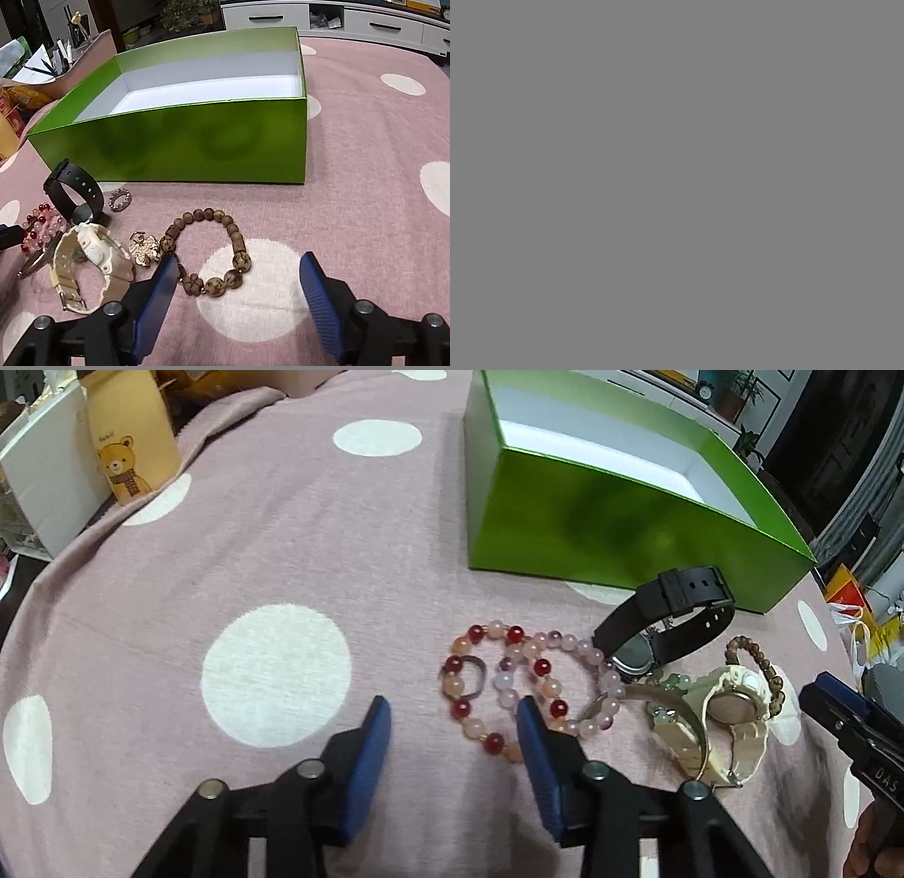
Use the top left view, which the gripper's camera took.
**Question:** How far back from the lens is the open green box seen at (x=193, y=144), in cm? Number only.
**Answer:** 18.1

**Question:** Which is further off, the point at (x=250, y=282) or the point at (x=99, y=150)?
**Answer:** point at (x=99, y=150)

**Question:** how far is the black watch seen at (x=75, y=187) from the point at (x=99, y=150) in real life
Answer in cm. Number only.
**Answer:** 5.4

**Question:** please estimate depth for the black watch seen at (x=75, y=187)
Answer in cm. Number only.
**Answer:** 16.2

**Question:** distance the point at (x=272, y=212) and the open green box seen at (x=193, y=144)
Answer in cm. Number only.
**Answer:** 7.5

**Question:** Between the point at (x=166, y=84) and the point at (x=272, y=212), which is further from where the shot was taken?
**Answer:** point at (x=166, y=84)

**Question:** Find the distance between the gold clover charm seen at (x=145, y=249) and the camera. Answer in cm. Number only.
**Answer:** 16.4

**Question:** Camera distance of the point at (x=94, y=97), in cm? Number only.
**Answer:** 31.2

